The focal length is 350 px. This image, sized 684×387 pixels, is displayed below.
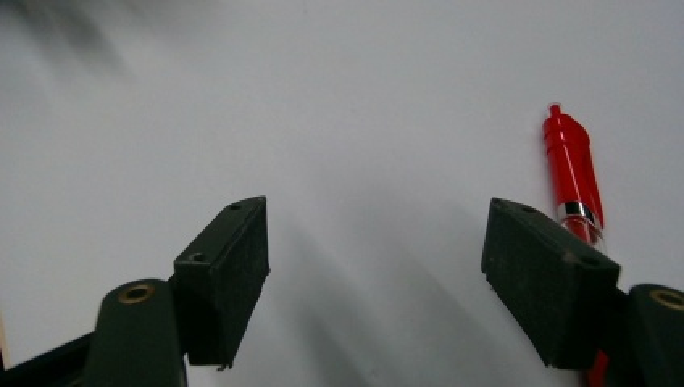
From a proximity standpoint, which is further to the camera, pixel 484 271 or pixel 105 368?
pixel 484 271

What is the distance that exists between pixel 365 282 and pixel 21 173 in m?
0.175

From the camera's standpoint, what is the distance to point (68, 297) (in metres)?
0.131

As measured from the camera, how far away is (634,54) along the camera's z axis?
175 mm

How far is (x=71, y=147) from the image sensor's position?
0.175 meters

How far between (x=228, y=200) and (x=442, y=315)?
0.311ft

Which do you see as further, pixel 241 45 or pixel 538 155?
pixel 241 45

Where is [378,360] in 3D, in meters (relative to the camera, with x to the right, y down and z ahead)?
(0.011, 0.052, 0.109)

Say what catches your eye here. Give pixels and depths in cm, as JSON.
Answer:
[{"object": "pen", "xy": [573, 174], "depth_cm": 12.7}]

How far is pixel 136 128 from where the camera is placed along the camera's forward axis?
0.587 ft

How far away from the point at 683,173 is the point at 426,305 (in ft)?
0.379

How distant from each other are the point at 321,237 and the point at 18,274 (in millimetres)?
121

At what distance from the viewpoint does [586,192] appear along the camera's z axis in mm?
123

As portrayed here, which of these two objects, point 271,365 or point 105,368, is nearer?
point 105,368

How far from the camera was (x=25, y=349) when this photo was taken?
4.78 inches

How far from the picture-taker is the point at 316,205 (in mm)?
142

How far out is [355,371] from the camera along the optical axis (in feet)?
0.353

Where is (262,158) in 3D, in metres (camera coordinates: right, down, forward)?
(-0.036, -0.016, 0.159)
